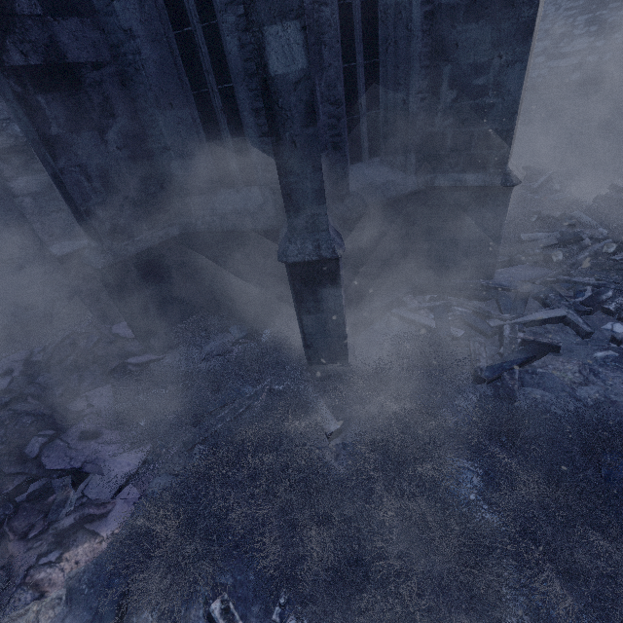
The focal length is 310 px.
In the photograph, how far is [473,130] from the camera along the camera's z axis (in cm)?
481

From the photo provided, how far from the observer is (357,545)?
287 cm

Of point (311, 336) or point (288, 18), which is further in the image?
point (311, 336)

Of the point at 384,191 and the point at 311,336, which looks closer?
the point at 311,336

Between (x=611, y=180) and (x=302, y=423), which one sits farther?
(x=611, y=180)

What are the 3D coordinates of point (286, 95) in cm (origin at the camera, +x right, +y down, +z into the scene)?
(-24, -205, 296)

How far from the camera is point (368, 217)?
16.2ft

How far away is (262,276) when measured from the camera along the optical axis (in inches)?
207

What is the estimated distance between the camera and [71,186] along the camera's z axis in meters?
4.15

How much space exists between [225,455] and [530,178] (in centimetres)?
1252

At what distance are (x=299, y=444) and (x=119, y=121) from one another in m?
5.08

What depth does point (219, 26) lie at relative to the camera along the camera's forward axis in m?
3.85

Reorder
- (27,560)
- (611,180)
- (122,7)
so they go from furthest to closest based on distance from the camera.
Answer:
(611,180)
(122,7)
(27,560)

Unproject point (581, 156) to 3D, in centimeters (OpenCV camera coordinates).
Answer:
(993, -570, 1145)

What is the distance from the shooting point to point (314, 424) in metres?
4.16

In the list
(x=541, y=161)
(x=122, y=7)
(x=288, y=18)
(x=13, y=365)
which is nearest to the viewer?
(x=288, y=18)

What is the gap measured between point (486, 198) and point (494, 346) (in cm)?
245

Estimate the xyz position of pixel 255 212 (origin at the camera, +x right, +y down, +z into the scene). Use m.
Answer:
(-0.86, -1.53, 4.81)

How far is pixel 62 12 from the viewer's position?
365 centimetres

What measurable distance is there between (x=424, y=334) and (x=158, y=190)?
4.96 m

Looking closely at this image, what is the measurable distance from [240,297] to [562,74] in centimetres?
1413

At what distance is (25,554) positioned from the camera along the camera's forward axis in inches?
138

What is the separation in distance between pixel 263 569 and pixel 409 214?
547 cm
